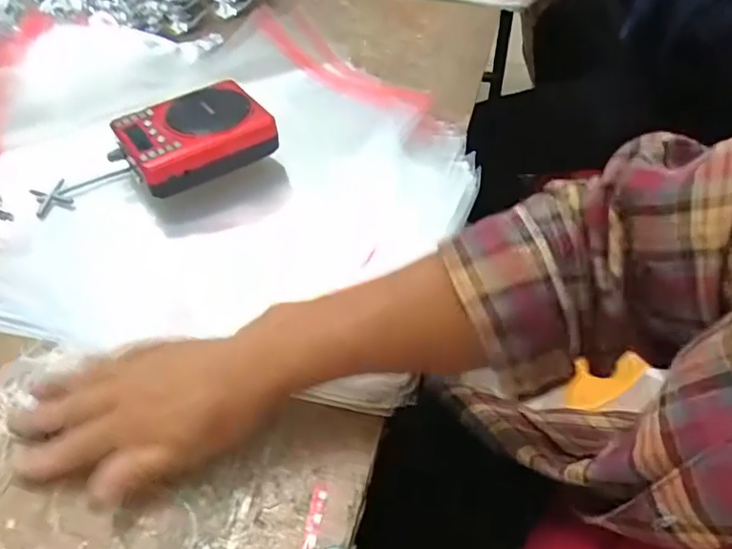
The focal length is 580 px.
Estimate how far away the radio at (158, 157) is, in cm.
49.2
